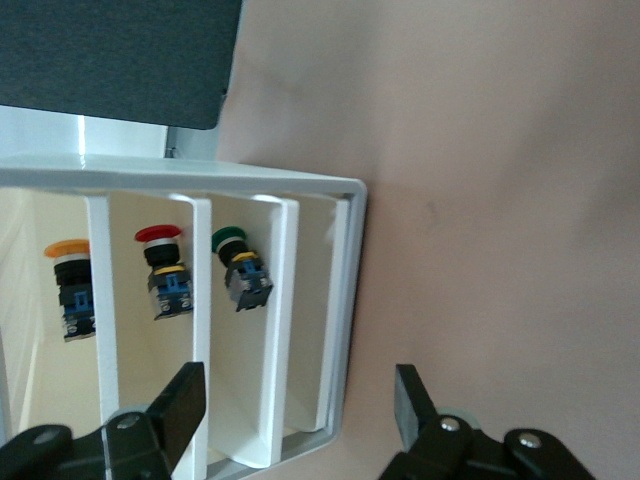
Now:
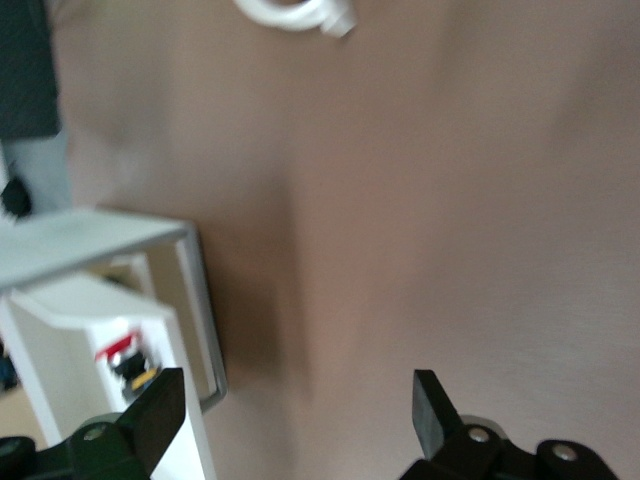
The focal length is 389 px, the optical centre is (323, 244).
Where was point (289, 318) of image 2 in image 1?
[501, 356]
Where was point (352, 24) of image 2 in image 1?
out of view
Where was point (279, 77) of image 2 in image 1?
out of view
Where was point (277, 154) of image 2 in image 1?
[587, 55]
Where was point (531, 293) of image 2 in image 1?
out of view
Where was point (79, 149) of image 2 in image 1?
[241, 96]
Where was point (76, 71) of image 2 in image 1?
[266, 1]
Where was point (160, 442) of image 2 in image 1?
on the gripper
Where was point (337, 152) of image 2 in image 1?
out of view
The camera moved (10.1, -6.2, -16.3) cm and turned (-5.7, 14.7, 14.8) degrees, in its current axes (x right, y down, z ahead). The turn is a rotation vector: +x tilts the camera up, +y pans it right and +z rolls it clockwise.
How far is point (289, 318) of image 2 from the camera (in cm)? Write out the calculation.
Match in image 1: (501, 356)
Lens distortion: small
Without the rotation = (501, 356) rotated by (5.7, -14.7, -14.8) degrees = (405, 276)
Disparity in x = 405 − 289 = 116 px
Pixels from centre = 405 − 323 = 82 px
Depth = (focal length × move right − pixels from centre × move ahead) ÷ disparity = (389 × 10.1 − 82 × (-16.3)) ÷ 116 = (3928.9 − (-1336.6)) ÷ 116 = 5265.5 ÷ 116 = 45.4 cm
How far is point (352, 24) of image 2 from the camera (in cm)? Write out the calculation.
Match in image 1: out of view, so can't triangulate
Depth ≈ 29.6 cm
